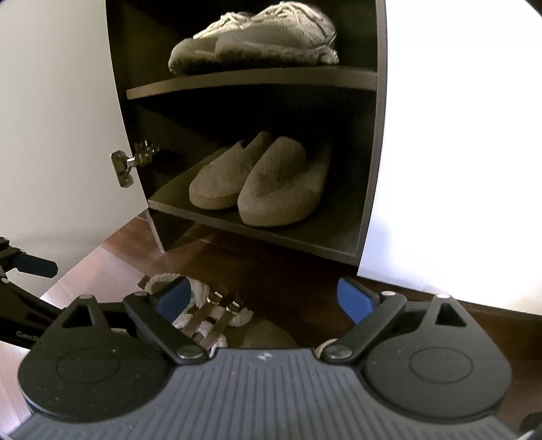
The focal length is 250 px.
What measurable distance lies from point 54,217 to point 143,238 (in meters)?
0.286

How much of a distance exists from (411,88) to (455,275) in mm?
209

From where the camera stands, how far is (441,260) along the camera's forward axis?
0.746ft

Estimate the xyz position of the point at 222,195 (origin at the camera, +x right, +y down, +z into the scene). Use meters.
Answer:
(-0.065, -0.031, 0.371)

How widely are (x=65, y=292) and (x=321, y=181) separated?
22.54 inches

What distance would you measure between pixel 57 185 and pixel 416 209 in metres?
0.456

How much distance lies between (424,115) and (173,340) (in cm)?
22.4

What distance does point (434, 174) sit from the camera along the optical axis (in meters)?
0.190

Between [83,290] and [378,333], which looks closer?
[378,333]

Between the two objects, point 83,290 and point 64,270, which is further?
point 83,290

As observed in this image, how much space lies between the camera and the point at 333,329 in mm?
344

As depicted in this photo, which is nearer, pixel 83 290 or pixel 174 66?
pixel 174 66

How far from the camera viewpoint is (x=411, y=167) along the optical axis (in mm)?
199

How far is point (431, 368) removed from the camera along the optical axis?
0.143 ft

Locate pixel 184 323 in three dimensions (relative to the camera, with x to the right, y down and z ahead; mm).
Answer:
(-96, 126, 269)

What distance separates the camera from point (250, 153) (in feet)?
1.354

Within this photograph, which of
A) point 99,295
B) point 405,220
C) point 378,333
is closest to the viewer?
point 378,333

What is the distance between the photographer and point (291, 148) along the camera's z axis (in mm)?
396

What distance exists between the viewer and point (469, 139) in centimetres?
15.6

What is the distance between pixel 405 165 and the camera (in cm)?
20.1

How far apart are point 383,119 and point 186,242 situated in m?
0.482

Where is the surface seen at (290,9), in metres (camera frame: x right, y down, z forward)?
(0.034, -0.295, 0.272)

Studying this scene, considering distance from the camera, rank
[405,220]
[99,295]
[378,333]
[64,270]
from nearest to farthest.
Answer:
[378,333], [405,220], [64,270], [99,295]
